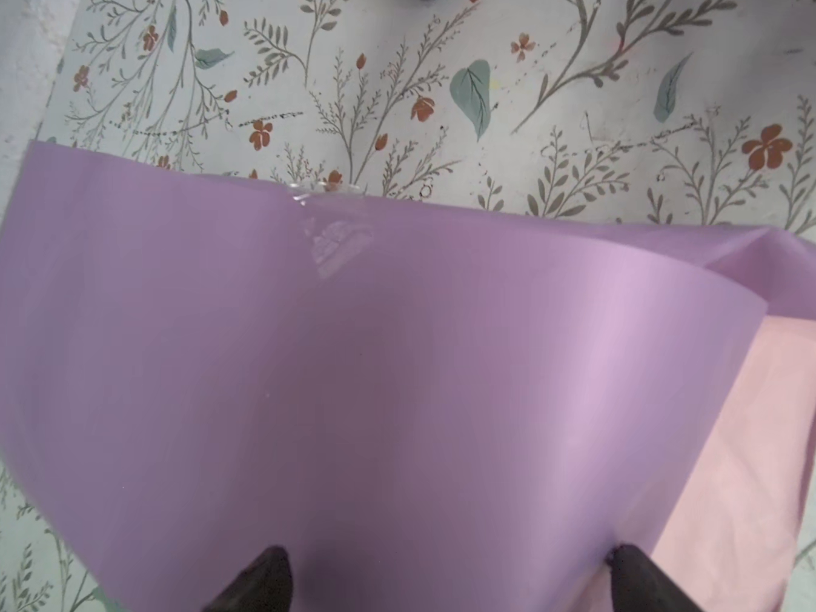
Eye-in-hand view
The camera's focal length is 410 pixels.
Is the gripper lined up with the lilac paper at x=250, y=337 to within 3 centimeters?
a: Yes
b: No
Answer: b
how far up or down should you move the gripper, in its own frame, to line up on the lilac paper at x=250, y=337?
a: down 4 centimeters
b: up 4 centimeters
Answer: b
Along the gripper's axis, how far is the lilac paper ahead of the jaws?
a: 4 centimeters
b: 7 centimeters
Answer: a
